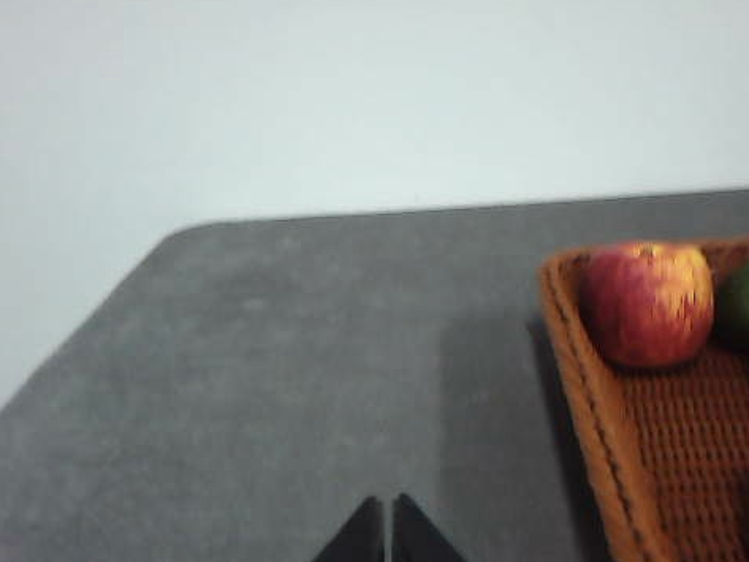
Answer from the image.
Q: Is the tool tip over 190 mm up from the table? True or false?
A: False.
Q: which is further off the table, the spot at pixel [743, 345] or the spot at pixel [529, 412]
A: The spot at pixel [743, 345].
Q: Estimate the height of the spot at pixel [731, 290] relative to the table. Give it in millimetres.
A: Around 51 mm.
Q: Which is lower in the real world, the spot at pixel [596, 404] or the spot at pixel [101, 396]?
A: The spot at pixel [101, 396].
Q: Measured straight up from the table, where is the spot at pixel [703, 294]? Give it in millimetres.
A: Around 62 mm.
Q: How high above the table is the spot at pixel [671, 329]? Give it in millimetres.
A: Around 48 mm.
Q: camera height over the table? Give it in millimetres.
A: Around 235 mm.
